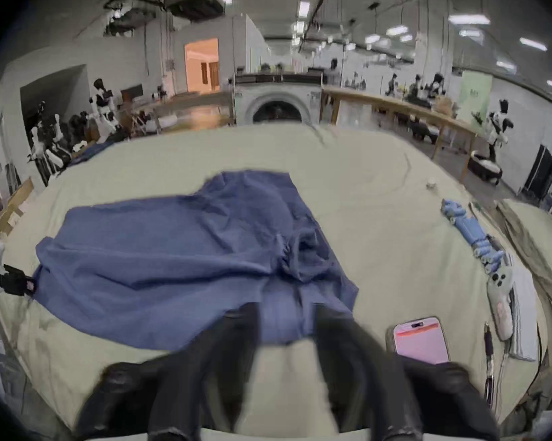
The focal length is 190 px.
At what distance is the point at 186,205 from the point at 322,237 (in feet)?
0.793

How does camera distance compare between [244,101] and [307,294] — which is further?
[244,101]

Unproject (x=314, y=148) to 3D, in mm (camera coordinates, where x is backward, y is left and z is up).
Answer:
(-544, -115, 218)

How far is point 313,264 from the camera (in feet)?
0.711

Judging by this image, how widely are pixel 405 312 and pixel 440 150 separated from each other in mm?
4172

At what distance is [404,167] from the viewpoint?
0.486 meters

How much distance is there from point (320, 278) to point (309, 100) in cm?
124.1

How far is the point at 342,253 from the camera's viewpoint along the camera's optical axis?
253 mm

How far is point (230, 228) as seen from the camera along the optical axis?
0.897 ft

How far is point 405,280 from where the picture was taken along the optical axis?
21.4 cm

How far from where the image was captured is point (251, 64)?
4831mm

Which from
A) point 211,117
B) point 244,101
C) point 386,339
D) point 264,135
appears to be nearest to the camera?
point 386,339

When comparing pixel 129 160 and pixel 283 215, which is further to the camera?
pixel 129 160

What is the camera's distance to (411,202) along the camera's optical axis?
1.141ft

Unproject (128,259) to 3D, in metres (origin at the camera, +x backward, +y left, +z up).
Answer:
(-0.214, 0.209, -0.054)

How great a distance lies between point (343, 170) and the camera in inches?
17.31

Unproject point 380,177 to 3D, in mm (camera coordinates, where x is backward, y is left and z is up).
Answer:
(-420, -258, 108)

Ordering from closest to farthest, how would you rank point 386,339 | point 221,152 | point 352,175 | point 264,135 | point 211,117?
point 386,339, point 352,175, point 221,152, point 264,135, point 211,117

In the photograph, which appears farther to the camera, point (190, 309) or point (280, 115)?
point (280, 115)

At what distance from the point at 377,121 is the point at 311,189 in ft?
15.105

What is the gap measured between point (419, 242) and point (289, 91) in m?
1.186

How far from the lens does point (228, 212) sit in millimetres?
288

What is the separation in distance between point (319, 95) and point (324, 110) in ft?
0.397
